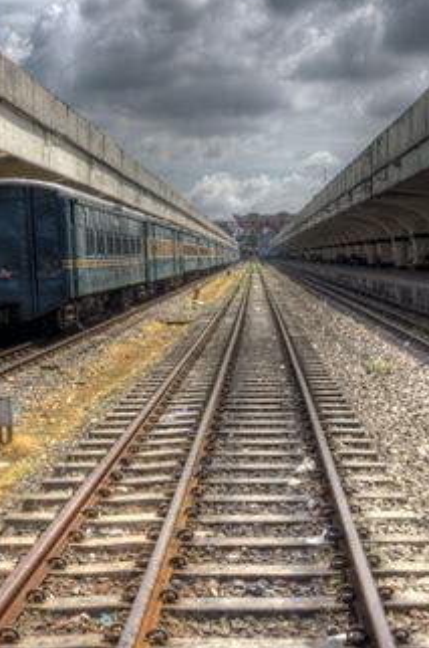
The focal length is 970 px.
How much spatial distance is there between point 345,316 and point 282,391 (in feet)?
54.7

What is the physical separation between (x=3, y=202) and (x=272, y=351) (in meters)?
6.64

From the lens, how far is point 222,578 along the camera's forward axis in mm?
6246

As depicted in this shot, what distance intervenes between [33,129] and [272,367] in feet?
51.1

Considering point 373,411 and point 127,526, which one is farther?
point 373,411

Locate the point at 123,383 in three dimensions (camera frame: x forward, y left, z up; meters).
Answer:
(16.41, 1.54, -1.02)

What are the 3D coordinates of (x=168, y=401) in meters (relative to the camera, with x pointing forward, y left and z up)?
(13.98, 0.67, -1.13)

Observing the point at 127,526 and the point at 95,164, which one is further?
the point at 95,164

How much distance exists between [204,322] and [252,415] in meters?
17.1

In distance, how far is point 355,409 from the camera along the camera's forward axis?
44.1 feet

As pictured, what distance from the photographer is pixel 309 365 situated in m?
18.4

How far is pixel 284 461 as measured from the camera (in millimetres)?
9917

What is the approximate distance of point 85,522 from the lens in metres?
7.55

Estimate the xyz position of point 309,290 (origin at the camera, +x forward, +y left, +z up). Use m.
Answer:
(53.10, -5.16, 1.76)

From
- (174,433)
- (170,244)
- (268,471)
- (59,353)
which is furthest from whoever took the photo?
(170,244)

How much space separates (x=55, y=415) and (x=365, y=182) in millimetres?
39619

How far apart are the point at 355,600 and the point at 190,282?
62.5m

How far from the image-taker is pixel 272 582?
619 centimetres

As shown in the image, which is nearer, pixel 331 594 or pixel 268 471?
pixel 331 594

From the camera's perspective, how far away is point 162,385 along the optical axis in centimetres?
1542

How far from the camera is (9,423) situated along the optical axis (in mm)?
11270

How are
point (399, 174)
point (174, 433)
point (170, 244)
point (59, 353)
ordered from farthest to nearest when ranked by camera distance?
point (170, 244) > point (399, 174) > point (59, 353) > point (174, 433)

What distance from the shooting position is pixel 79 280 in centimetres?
2202
